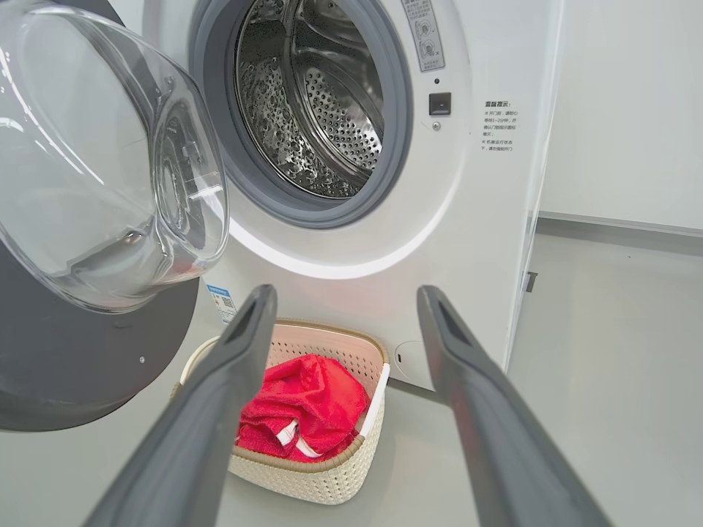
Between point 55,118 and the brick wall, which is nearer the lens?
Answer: brick wall not visible
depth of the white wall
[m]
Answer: 0.667 meters
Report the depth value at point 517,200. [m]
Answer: 0.332 meters
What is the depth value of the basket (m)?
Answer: 0.365 meters
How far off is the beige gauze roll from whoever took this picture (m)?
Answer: not visible
